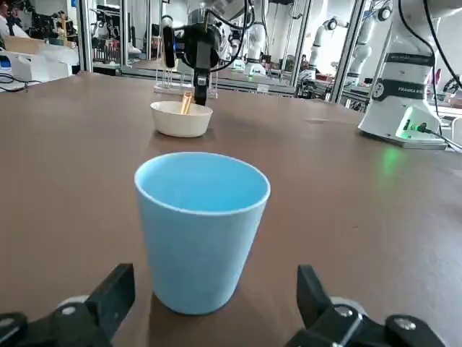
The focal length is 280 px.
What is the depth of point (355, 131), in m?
0.794
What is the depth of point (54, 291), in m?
0.177
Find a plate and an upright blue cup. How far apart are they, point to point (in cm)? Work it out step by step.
Plate: pixel (182, 118), depth: about 49.6 cm
Upright blue cup: pixel (201, 230), depth: about 13.2 cm
Difference across the image: about 14.8 cm
Depth difference = 49.6 - 13.2 = 36.4 cm
Total distance = sqrt(difference across the image^2 + depth difference^2) = sqrt(14.8^2 + 36.4^2) = 39.3 cm
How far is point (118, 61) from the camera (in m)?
2.031
